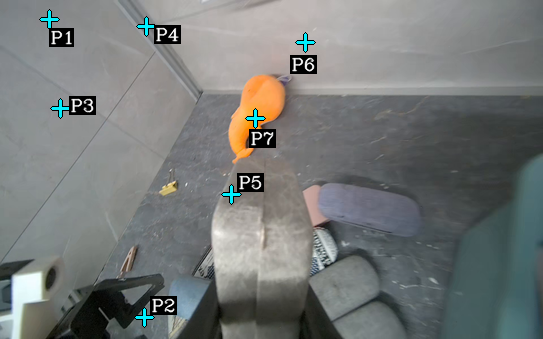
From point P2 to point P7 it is 51.0 centimeters.
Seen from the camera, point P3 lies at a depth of 46.6 centimeters.
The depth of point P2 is 43.2 centimeters.
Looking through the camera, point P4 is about 58.3 centimeters away.
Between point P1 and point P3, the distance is 18.1 centimeters.
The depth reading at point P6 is 44.6 centimeters.
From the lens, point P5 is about 6.6 centimeters away.
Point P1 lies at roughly 42.7 centimeters from the camera.
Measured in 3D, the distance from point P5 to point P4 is 74.8 centimeters.
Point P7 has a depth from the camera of 49.5 centimeters.
